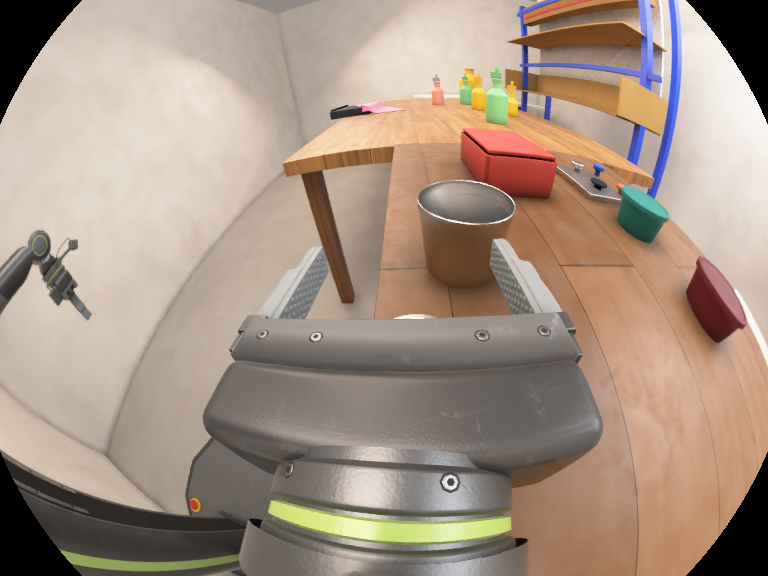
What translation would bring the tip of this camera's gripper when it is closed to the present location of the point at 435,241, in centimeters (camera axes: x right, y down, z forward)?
(2.8, -1.7, 4.5)

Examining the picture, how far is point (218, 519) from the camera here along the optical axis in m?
0.34

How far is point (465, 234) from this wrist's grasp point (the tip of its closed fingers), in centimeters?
5.5

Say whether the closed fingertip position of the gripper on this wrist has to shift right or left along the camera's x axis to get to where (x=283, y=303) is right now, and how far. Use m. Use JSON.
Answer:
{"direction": "left", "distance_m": 0.064}

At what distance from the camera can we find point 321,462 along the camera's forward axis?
38 mm

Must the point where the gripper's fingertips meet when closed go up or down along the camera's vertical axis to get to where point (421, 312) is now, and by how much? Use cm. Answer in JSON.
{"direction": "down", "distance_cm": 4.3}

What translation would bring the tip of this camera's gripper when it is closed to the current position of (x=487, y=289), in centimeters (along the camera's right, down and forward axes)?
(8.5, 2.3, 6.7)

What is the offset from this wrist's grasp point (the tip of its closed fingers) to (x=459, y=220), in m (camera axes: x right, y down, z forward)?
(0.068, -0.053, 0.100)

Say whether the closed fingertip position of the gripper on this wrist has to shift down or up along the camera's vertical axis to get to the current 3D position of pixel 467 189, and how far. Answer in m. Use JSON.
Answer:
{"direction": "up", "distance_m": 0.080}

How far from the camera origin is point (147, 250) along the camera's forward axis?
3.931 ft

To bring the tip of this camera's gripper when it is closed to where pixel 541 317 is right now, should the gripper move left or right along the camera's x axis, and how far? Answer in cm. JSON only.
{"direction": "right", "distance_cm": 3.6}

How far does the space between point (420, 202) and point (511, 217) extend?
0.08 metres

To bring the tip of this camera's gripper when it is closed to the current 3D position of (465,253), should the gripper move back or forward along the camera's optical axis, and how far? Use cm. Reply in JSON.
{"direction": "forward", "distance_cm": 3.6}

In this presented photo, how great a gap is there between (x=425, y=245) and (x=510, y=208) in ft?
0.29

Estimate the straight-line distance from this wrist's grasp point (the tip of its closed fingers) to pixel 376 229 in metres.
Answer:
1.59

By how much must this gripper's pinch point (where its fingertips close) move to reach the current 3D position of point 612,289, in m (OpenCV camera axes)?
(0.246, 0.023, 0.042)

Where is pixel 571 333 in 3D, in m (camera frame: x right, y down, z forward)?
(0.073, 0.018, 0.078)

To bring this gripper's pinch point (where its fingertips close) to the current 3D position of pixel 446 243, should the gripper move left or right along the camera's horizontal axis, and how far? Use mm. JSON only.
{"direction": "right", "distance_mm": 36}

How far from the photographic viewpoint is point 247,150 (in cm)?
229.1

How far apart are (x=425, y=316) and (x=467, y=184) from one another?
142mm
